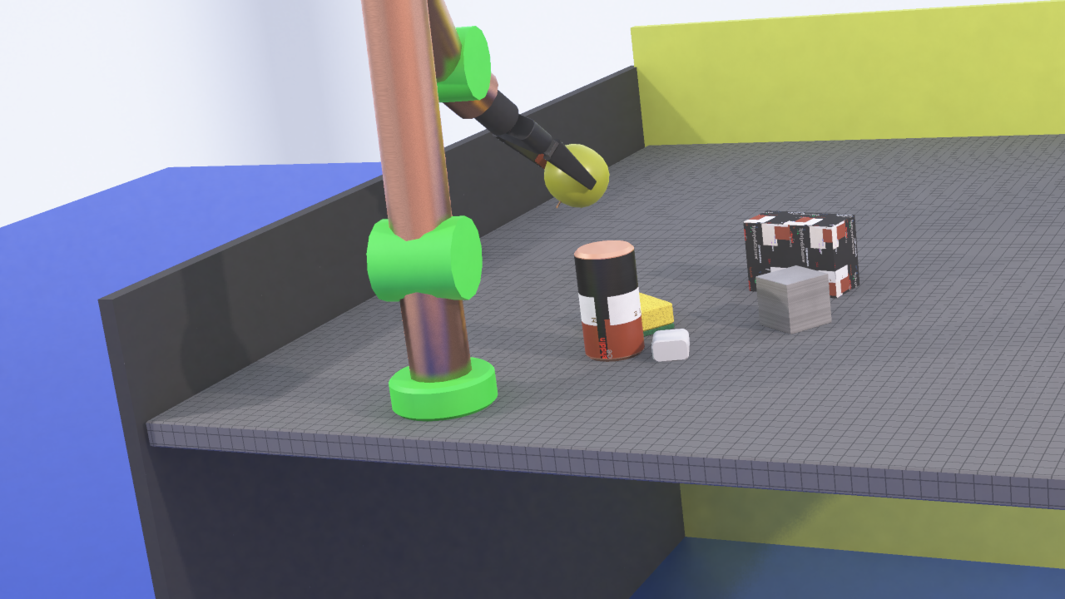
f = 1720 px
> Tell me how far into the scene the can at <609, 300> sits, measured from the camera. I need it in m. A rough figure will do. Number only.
1.9
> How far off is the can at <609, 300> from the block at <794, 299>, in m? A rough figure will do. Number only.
0.2
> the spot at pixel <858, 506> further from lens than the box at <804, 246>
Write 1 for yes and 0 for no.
1
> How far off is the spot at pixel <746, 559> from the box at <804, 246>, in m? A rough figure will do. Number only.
1.3
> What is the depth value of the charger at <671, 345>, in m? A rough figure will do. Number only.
1.9
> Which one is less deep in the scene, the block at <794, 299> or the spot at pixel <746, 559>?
block at <794, 299>
